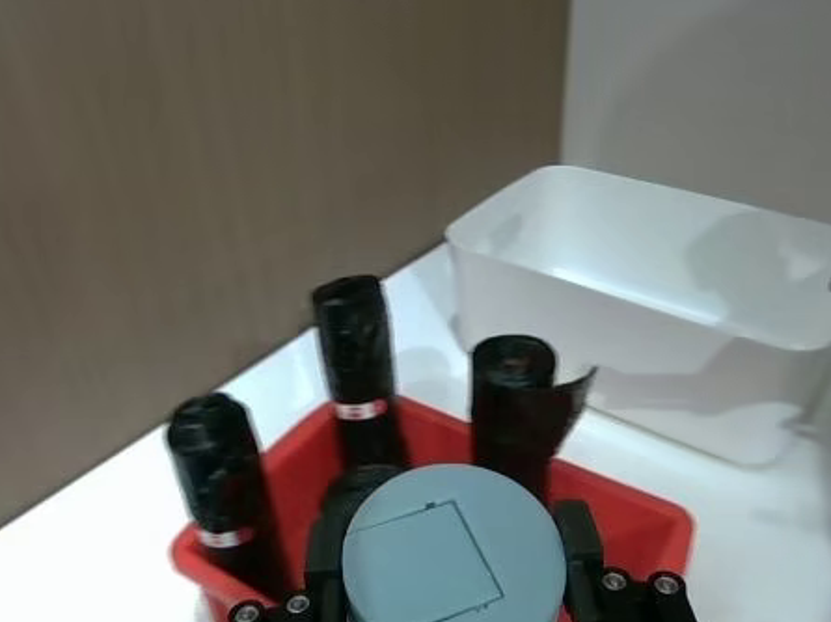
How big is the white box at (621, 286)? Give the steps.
Real span ≈ 29.3 cm
Edge pixels: (448, 227), (830, 359)
Apparent span = sqrt((830 - 448)^2 + (359 - 227)^2) = 404 px
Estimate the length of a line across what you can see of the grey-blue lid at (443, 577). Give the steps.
Real span ≈ 4.8 cm
Edge pixels: (346, 584), (563, 569)
Apparent span = sqrt((563 - 346)^2 + (584 - 569)^2) = 218 px
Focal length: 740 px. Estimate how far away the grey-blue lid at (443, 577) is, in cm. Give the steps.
Depth = focal length * real span / apparent span = 740 * 4.8 / 218 = 16.3 cm
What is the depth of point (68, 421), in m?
0.52
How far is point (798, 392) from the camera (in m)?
0.47
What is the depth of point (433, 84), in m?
0.73
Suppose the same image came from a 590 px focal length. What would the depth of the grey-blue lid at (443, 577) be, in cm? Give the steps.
Depth = focal length * real span / apparent span = 590 * 4.8 / 218 = 13.0 cm
